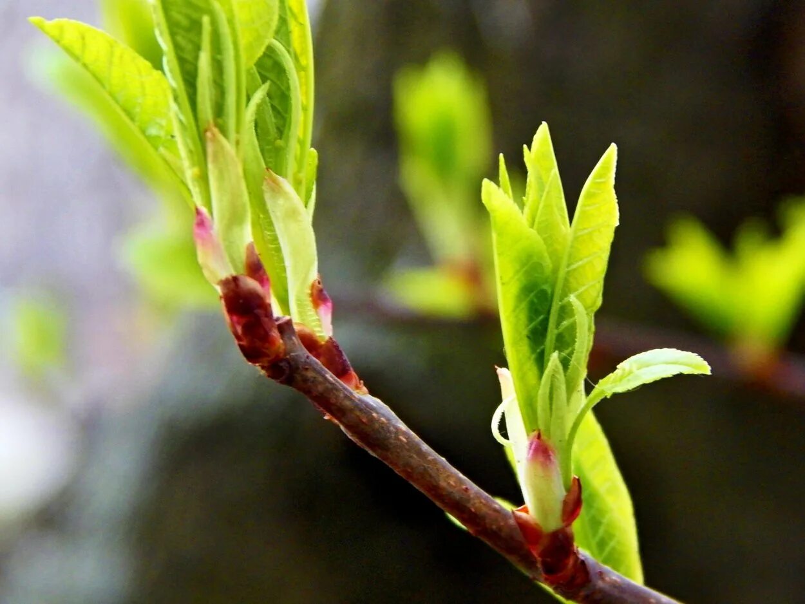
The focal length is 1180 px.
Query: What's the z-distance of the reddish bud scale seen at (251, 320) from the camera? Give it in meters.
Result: 0.084 meters
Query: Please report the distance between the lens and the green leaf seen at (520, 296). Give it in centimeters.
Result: 8.8 centimeters
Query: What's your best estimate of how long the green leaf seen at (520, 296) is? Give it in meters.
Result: 0.018 meters
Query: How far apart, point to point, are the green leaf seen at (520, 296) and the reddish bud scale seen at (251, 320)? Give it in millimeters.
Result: 20 millimeters
